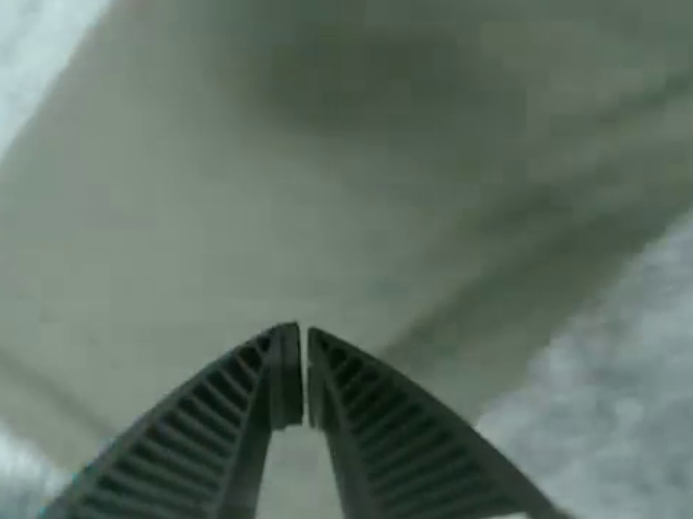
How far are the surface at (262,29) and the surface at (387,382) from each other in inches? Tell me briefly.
My estimate is 4.5 inches.
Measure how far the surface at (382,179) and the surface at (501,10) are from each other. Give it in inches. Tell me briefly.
2.2 inches or so.
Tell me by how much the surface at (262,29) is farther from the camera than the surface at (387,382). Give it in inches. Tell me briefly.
The surface at (262,29) is 2.7 inches farther back.
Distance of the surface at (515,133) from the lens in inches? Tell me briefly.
7.0 inches or so.
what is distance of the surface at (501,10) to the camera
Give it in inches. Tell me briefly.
6.8 inches or so.
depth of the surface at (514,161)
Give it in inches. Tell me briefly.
7.0 inches from the camera.
